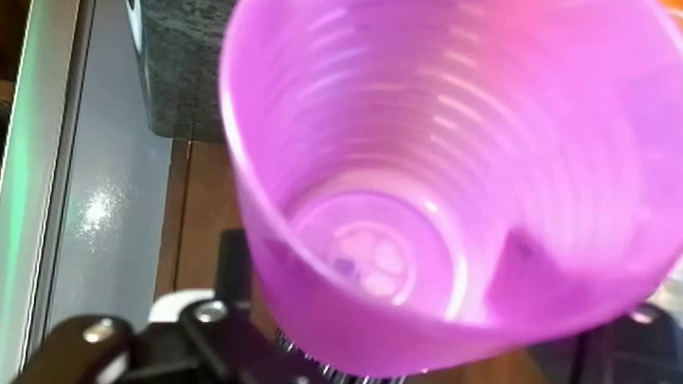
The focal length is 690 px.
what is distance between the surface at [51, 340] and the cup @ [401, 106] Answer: Around 0.105 metres
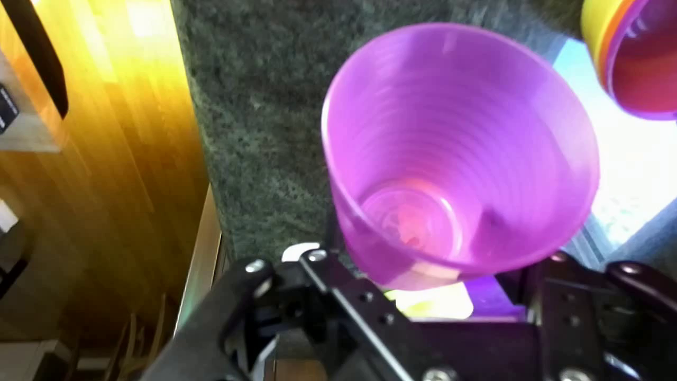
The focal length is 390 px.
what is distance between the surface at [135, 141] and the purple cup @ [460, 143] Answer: Around 1.489 metres
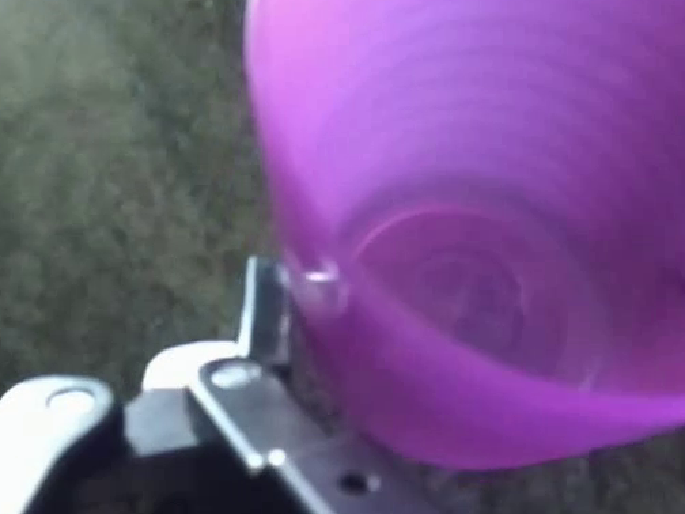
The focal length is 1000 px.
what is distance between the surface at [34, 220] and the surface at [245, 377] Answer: Around 0.099 metres
